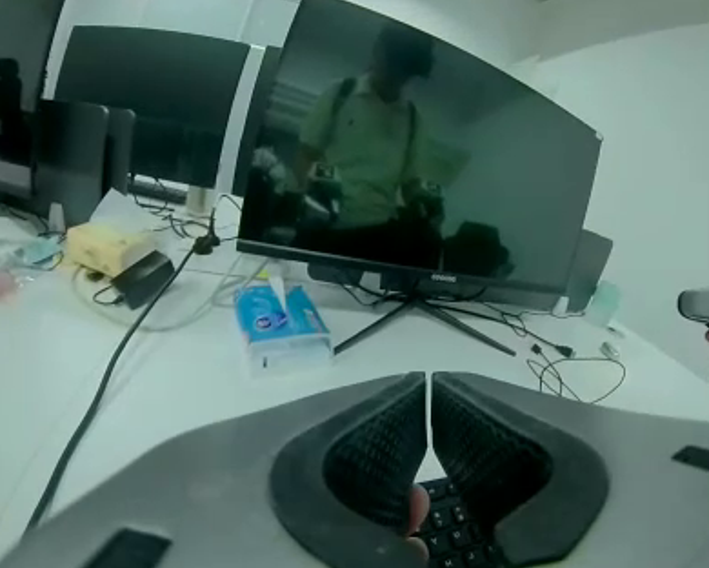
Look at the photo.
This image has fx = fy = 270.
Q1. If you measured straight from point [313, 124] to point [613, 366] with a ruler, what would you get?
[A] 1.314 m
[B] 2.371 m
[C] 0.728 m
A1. C

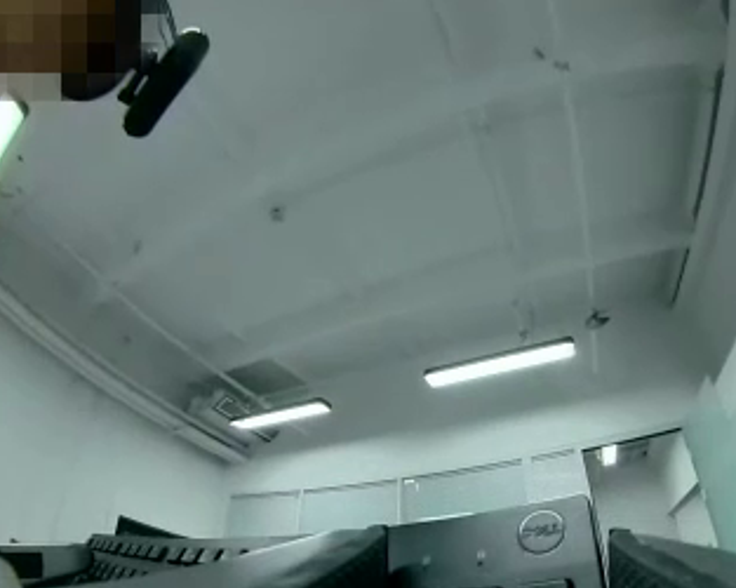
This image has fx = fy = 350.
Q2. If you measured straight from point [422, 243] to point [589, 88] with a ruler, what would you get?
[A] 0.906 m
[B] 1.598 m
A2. B

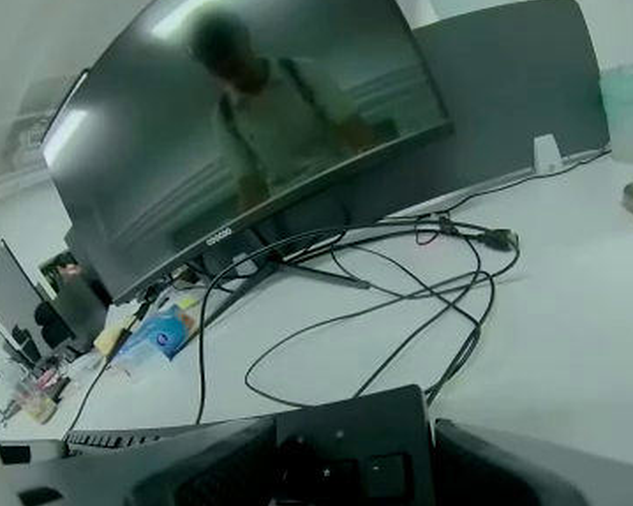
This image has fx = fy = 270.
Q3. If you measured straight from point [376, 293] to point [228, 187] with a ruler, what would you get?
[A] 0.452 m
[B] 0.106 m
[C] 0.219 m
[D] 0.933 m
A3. C

